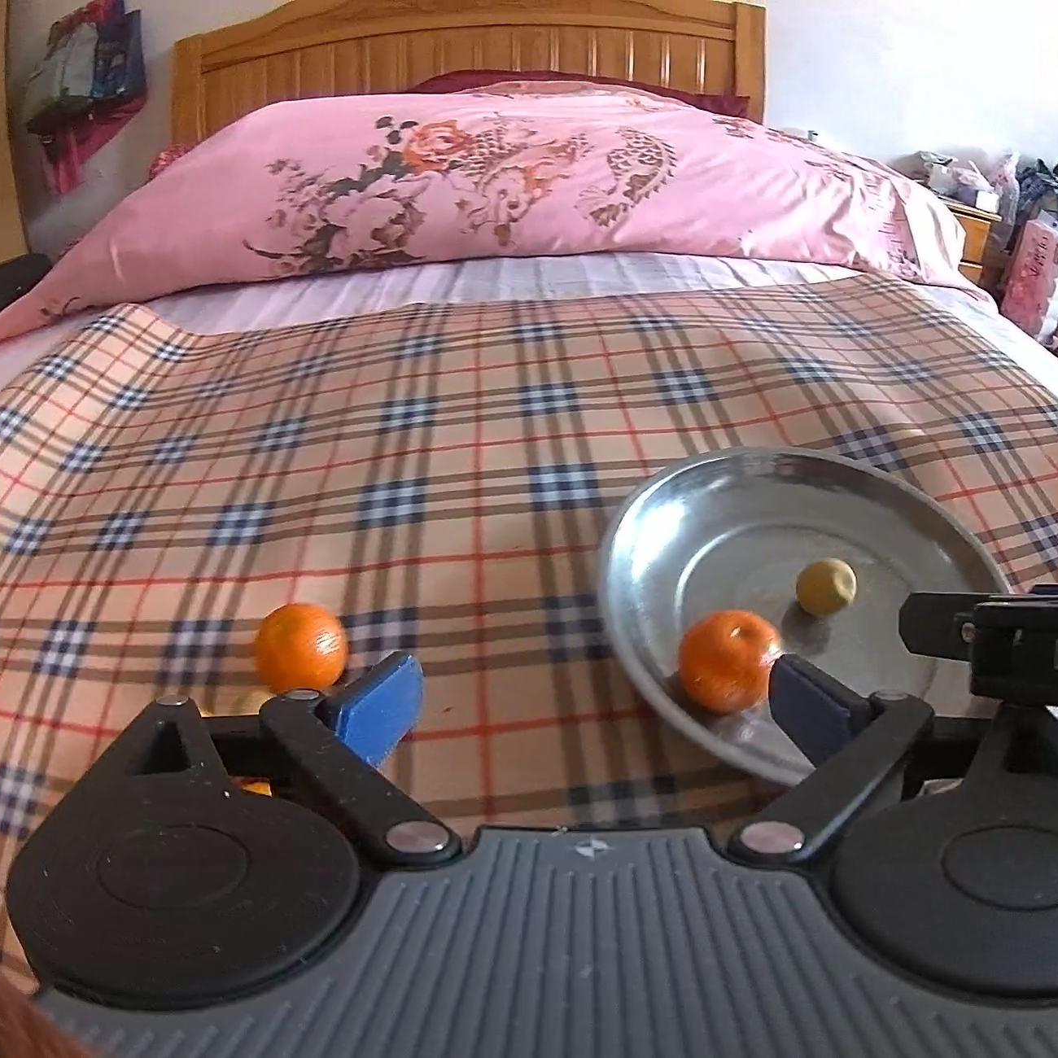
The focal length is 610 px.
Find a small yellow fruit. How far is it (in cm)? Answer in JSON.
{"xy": [827, 587], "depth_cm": 27.2}
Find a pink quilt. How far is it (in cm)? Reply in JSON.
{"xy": [501, 170], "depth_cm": 69.4}
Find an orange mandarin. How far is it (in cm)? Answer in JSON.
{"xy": [730, 662], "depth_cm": 22.4}
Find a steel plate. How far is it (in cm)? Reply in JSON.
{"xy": [942, 521], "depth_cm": 30.3}
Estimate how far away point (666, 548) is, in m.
0.299
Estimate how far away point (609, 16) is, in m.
1.413
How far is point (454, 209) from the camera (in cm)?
67.9
